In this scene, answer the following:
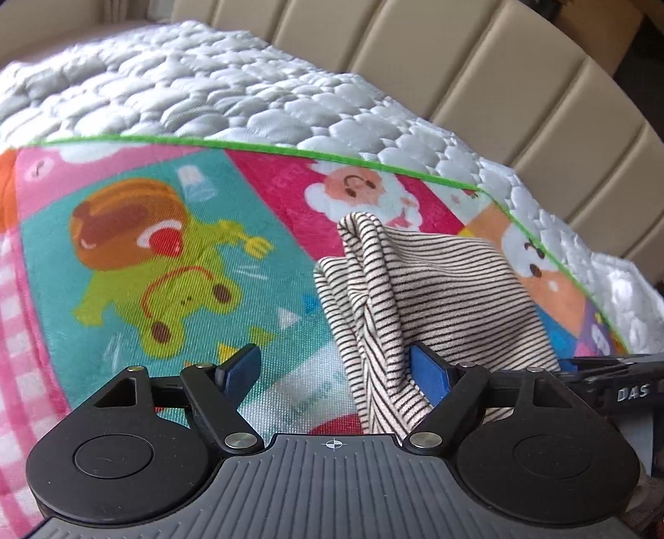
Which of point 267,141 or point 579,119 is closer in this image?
point 267,141

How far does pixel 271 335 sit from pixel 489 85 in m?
0.576

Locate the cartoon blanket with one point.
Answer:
[172, 257]

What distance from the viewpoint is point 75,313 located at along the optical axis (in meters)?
0.138

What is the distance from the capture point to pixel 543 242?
432 millimetres

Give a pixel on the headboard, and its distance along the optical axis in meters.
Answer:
(520,81), 0.426 meters

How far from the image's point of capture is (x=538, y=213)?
48.7 cm

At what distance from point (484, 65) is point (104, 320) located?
0.649m

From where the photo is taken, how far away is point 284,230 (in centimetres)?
23.9

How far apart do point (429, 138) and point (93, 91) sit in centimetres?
52.4

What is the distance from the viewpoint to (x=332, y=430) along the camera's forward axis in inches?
6.37

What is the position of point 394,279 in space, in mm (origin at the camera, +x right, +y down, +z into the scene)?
(31, 5, 153)

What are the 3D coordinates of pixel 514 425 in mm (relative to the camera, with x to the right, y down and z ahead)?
(44, 38, 60)

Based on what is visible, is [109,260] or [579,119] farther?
[579,119]

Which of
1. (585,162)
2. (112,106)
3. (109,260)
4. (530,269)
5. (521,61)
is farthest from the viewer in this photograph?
(585,162)

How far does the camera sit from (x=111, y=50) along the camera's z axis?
34.1cm

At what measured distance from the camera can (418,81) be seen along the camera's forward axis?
508mm

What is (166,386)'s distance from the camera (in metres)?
0.085

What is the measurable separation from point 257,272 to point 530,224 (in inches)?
18.07
